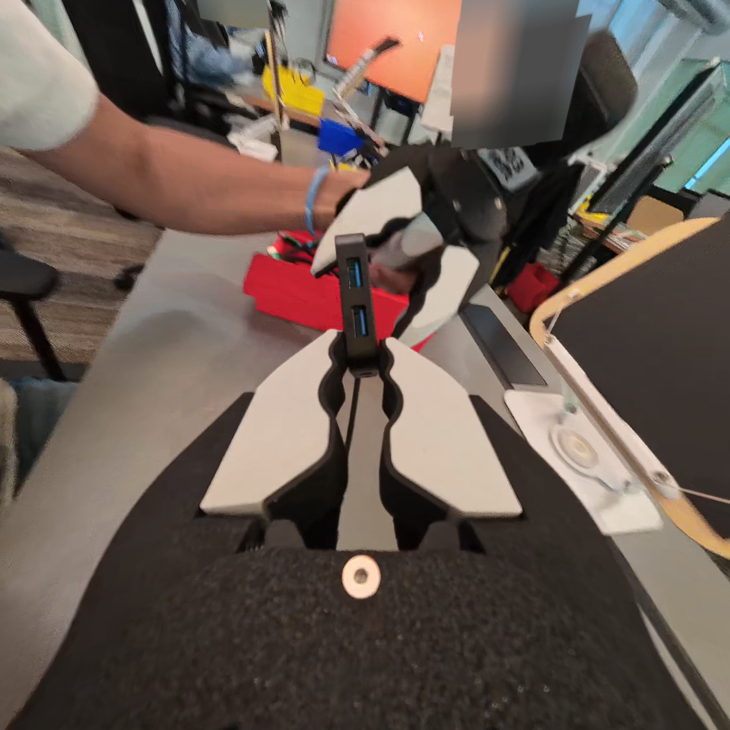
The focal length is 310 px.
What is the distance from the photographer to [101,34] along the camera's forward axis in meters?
1.053

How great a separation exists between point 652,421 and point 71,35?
4.678 m

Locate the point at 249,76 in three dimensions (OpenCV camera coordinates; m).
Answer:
(-0.673, -1.676, 1.780)

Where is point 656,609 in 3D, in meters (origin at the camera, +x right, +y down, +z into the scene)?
(0.319, 0.268, 0.336)

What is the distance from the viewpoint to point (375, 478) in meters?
0.342

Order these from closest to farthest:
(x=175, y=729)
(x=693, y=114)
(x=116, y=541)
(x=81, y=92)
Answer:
(x=175, y=729) → (x=116, y=541) → (x=81, y=92) → (x=693, y=114)

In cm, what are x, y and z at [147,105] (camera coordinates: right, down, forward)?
(-88.9, -106.2, 125.3)

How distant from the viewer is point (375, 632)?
0.043 metres

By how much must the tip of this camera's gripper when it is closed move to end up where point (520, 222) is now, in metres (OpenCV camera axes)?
(0.616, -0.553, 1.070)

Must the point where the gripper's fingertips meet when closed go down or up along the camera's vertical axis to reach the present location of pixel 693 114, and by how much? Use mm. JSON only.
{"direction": "up", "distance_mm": 582}

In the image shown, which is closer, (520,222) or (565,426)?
(565,426)

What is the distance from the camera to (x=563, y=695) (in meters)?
0.039

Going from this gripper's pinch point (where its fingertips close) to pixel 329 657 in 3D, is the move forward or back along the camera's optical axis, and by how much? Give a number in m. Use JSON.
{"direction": "back", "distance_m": 0.102}

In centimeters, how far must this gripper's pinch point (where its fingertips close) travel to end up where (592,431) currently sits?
55.0

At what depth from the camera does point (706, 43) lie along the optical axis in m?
4.007

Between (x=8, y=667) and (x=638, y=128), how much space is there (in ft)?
24.173

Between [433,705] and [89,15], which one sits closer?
[433,705]

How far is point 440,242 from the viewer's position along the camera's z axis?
0.714 ft

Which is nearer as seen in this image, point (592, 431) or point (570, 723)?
point (570, 723)

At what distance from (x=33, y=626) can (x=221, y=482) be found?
26.3 centimetres

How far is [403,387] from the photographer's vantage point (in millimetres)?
96

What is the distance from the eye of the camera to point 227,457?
72mm

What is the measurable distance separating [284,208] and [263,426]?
1.050 ft

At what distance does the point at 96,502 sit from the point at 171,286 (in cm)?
31.5

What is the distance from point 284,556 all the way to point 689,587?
1.848ft

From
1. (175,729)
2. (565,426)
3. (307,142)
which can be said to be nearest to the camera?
(175,729)

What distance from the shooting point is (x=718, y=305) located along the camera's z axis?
0.324 meters
